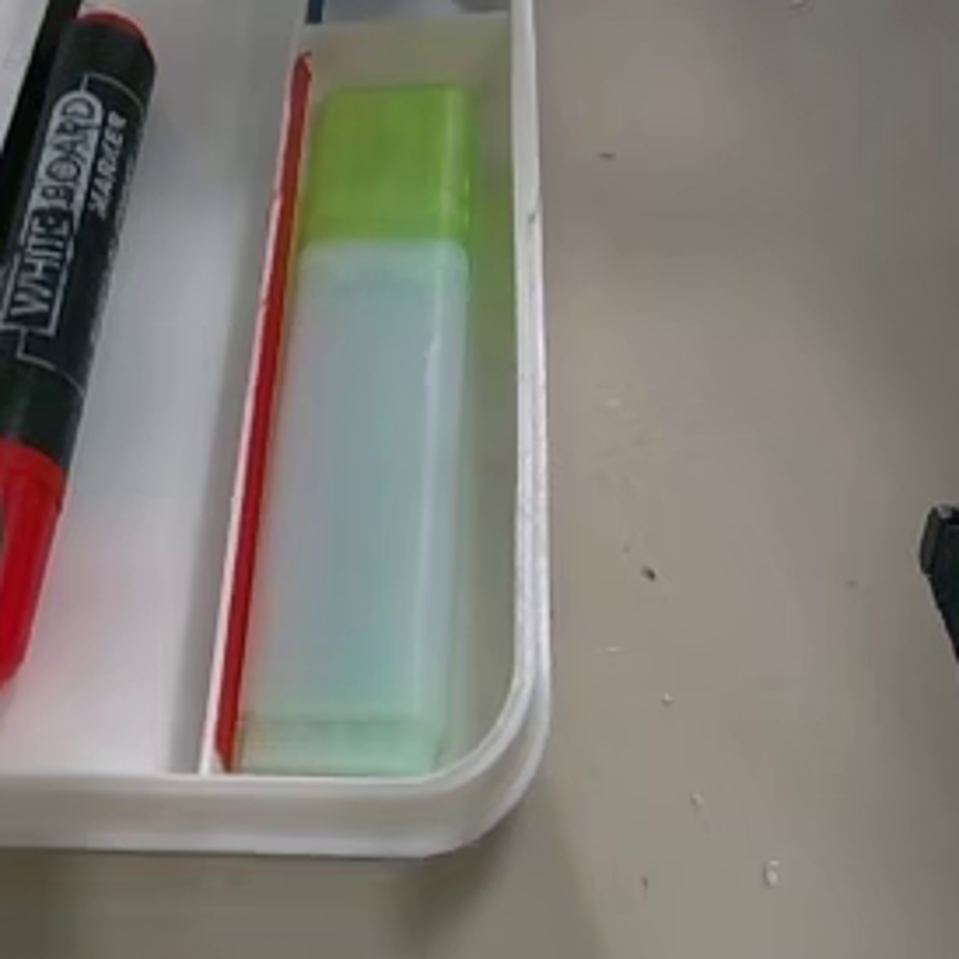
Input: Find the real distance, not the image one, between the green cap @ 393,145 and the red marker @ 36,334.
[A] 6.2 centimeters [B] 13.0 centimeters [C] 2.9 centimeters
Output: [A]
Input: will need to grip the green cap, how wide is it
[A] 2.5 centimeters [B] 8.5 centimeters [C] 5.7 centimeters [D] 3.8 centimeters
Output: [A]
